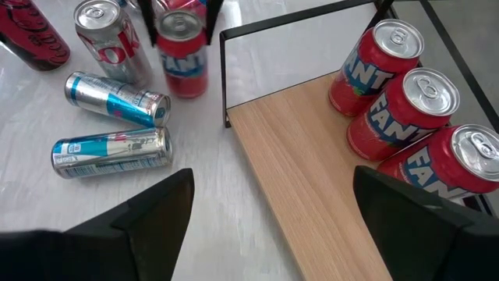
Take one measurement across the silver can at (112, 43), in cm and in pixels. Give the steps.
Physical size ≈ 6.2 cm
Opposite edges: (94, 57), (134, 28)
Apparent size = √((134 - 94)² + (57 - 28)²) = 49 px
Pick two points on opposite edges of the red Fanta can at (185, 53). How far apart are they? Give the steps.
Physical size ≈ 5.6 cm
Opposite edges: (159, 55), (205, 53)
Apparent size = √((205 - 159)² + (55 - 53)²) = 46 px
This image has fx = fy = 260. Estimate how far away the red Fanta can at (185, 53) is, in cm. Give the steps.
Depth = focal length × physical size / apparent size = 260 × 5.6 / 46 = 31.7 cm
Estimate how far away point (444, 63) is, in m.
1.696
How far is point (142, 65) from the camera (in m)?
0.375
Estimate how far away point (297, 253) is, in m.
0.291
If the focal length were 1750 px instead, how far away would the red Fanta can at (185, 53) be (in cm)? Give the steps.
Depth = focal length × physical size / apparent size = 1750 × 5.6 / 46 = 213.0 cm
